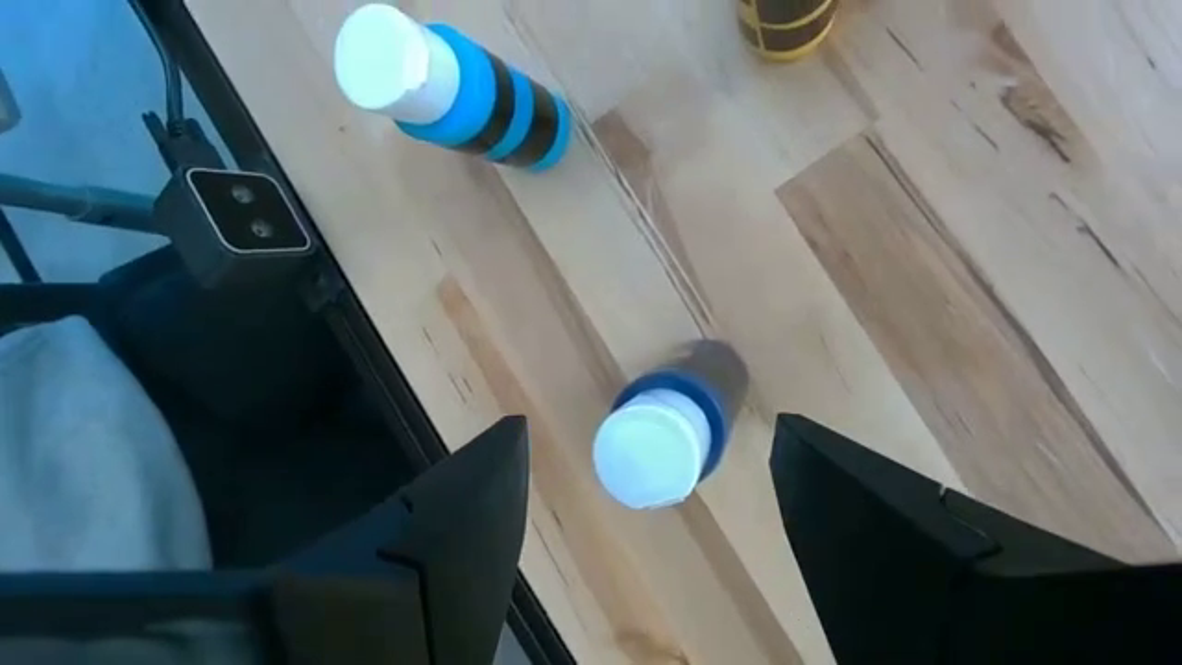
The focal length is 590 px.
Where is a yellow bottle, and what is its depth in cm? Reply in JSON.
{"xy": [785, 28], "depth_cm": 18.3}
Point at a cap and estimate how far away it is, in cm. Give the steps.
Position in the image: (654, 433)
Edges: (593, 449), (708, 449)
Span in pixels = 708 - 593 = 115 px
Actual span ≈ 2.8 cm
Distance from the camera = focal length · actual span / span in pixels = 590 · 2.8 / 115 = 14.4 cm
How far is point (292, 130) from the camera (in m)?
0.288
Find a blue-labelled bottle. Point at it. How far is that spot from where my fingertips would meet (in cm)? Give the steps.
Where the fingertips would meet: pixel (658, 437), depth ≈ 10.9 cm
Blue-labelled bottle: pixel (420, 74), depth ≈ 15.6 cm
Ahead = object depth - fingertip depth = 15.6 - 10.9 = 4.7 cm
Right of the fingertips ≈ -5.8 cm
Down from the fingertips ≈ -8.8 cm
Total distance = √(ahead² + right² + down²) = √(4.7² + (-5.8)² + (-8.8)²) = 11.5 cm
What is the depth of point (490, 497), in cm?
7.6
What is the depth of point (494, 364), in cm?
26.9
